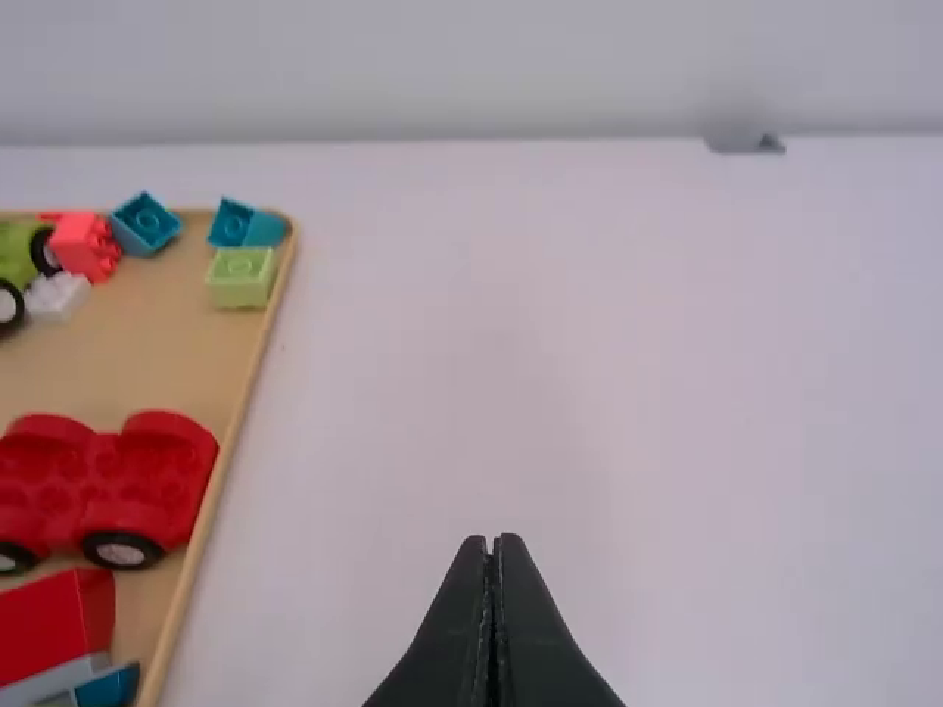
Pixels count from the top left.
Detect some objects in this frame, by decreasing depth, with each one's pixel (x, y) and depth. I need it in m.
1. blue toy block: [235, 224]; 0.369 m
2. blue toy block: [142, 227]; 0.365 m
3. red toy block: [83, 243]; 0.336 m
4. white toy block: [55, 298]; 0.330 m
5. light green toy block: [236, 277]; 0.329 m
6. green toy car: [25, 254]; 0.327 m
7. wooden tray: [148, 336]; 0.322 m
8. red toy car: [127, 498]; 0.228 m
9. red toy block: [50, 622]; 0.191 m
10. red toy car: [58, 629]; 0.191 m

